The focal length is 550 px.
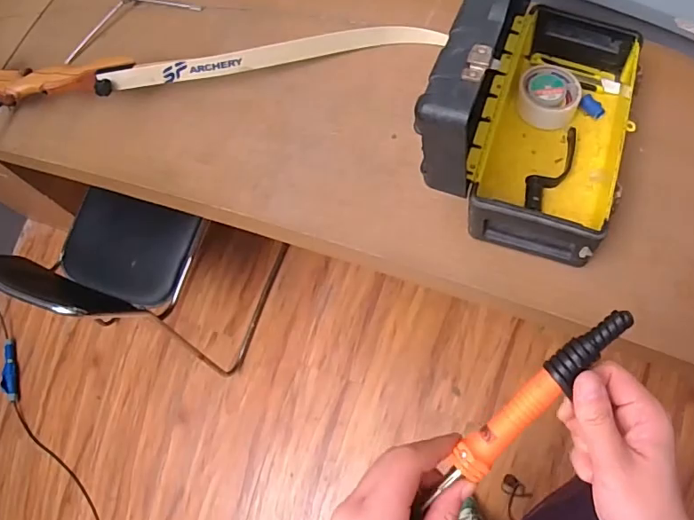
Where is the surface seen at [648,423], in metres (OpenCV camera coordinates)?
(0.179, 0.096, 0.280)

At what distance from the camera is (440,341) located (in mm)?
1480

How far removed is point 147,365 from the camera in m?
1.646

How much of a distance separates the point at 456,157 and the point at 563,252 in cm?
24.4

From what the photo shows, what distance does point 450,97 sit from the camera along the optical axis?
1.616 ft

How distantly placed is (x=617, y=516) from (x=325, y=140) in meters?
0.683

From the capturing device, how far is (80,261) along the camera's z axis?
1.282m

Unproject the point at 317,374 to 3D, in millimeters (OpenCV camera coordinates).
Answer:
(-87, 318, 1527)

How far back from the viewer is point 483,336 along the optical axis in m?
1.468

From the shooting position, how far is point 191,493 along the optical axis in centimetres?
148.0

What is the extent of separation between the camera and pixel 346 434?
1.461 m

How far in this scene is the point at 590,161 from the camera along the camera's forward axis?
749mm

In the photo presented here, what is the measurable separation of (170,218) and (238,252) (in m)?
0.436

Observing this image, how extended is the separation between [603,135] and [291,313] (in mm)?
1063

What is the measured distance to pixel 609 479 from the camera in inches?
10.66

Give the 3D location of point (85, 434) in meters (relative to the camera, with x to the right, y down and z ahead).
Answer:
(-0.900, 0.513, 1.605)
